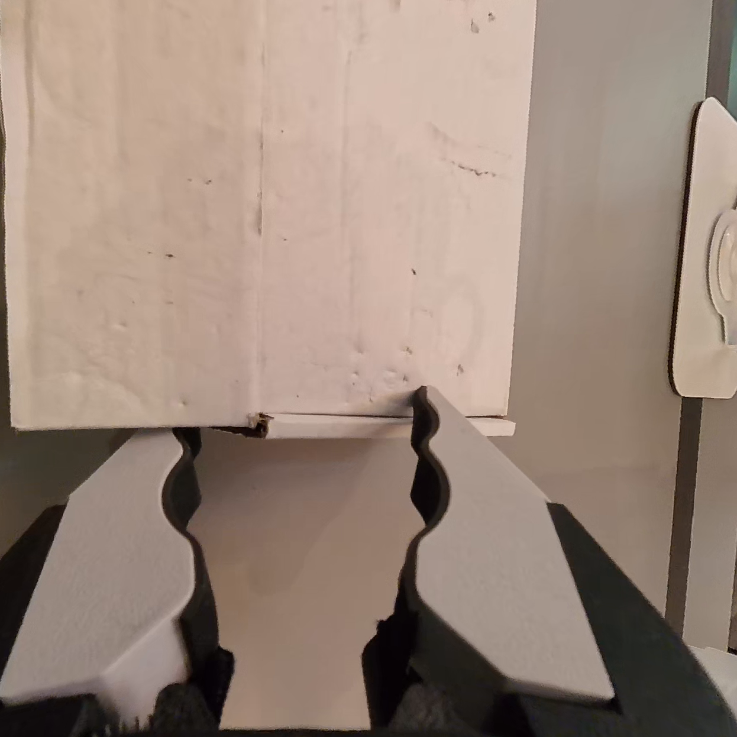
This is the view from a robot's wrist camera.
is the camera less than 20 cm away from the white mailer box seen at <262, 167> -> yes
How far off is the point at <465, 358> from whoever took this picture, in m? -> 0.166 m
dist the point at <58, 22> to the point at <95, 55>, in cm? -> 0.8 cm
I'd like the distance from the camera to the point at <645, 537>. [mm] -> 394 mm
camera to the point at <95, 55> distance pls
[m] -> 0.098 m
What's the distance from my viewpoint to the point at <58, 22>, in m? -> 0.095 m
